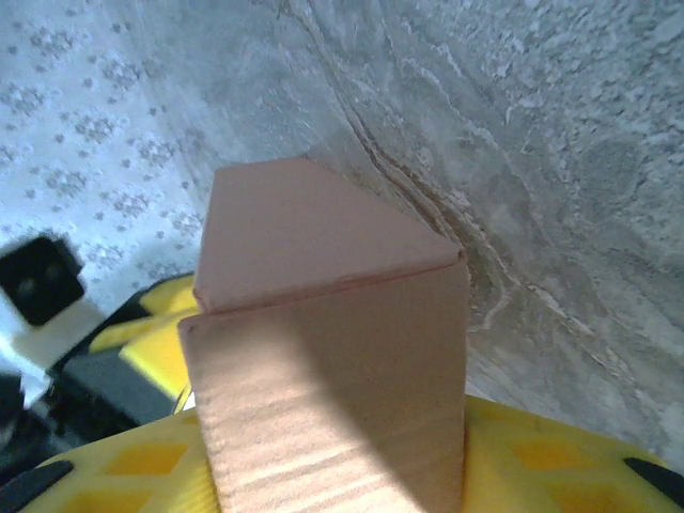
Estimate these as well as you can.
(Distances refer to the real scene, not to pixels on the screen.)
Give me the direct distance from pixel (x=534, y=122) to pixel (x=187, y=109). Approximately 0.400 m.
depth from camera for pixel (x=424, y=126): It's roughly 0.110 m from the lens.
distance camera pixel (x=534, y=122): The depth is 0.080 m.
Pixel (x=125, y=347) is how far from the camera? That's 0.188 m.
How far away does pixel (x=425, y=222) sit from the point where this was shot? Close to 0.129 m.
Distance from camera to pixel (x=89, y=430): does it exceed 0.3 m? no
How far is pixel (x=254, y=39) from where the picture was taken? Its depth is about 0.185 m.
